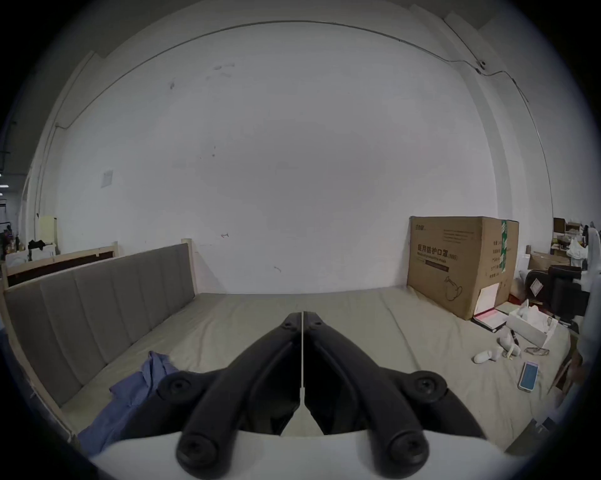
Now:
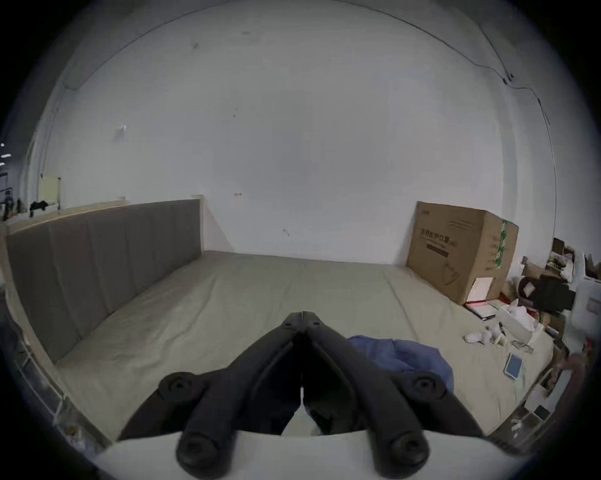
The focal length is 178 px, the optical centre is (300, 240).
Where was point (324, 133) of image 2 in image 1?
[304, 162]
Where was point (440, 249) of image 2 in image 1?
[440, 264]
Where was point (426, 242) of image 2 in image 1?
[424, 258]
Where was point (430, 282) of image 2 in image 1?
[433, 299]
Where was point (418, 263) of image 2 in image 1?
[418, 281]
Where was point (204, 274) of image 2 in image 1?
[197, 319]
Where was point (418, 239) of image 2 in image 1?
[416, 256]
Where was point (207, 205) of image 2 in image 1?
[195, 248]
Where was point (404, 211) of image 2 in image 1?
[397, 229]
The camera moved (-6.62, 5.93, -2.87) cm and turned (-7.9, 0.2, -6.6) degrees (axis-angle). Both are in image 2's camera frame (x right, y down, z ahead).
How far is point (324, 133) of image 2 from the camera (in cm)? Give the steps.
In image 1: (304, 162)
Lens distortion: too large to triangulate
Depth by eye ~ 100.2 cm
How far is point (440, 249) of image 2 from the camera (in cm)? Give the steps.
In image 1: (440, 264)
Lens distortion: too large to triangulate
Depth by eye ~ 86.0 cm
